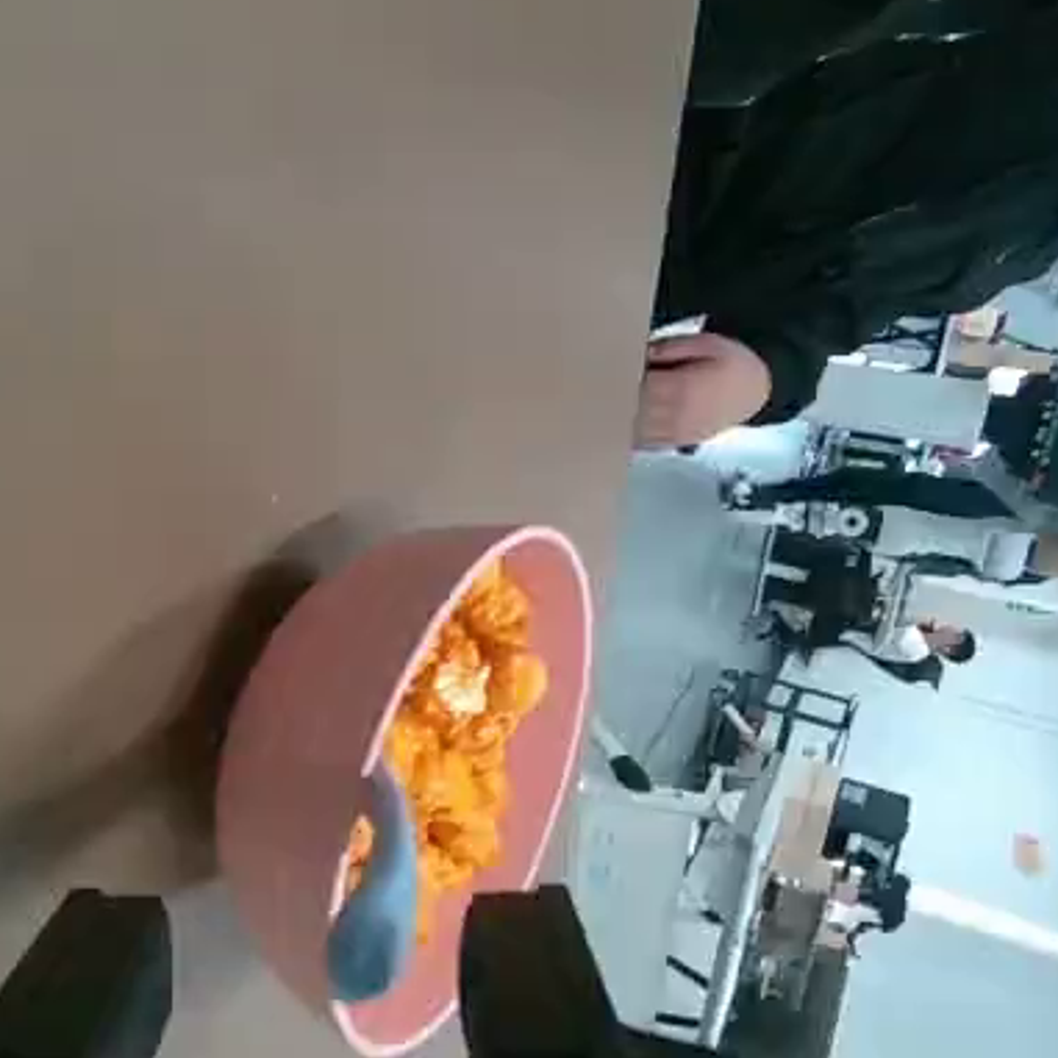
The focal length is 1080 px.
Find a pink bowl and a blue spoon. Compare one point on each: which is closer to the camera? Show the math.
Pink bowl: at (331, 676), depth ≈ 22.5 cm
Blue spoon: at (373, 926), depth ≈ 16.3 cm
Compare the depths: 16.3 < 22.5
Closer to the camera: blue spoon
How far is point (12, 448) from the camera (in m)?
0.183
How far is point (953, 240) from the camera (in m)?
0.917
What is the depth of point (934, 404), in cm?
187.7
